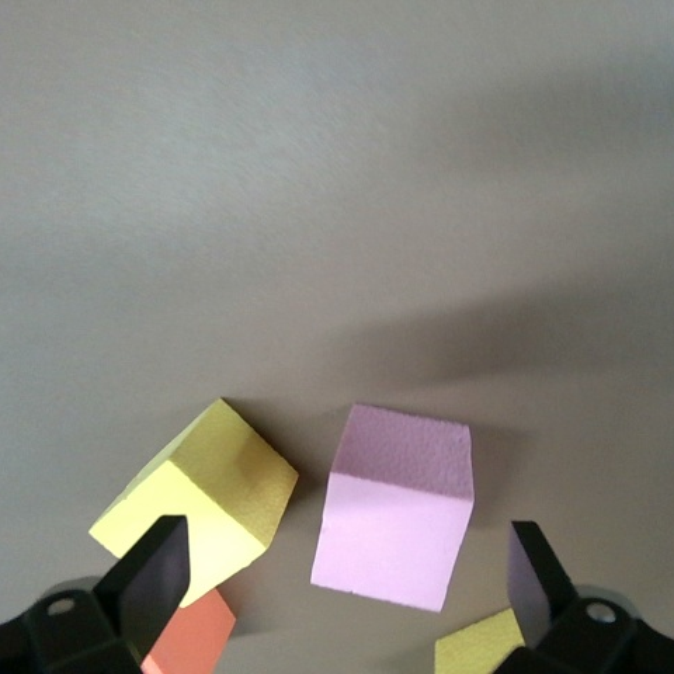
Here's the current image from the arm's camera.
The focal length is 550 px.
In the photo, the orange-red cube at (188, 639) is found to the left of the gripper.
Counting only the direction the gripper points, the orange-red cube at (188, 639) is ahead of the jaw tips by 12.2cm.
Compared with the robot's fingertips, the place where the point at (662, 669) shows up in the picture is lower.
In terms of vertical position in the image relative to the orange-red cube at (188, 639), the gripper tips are further up.
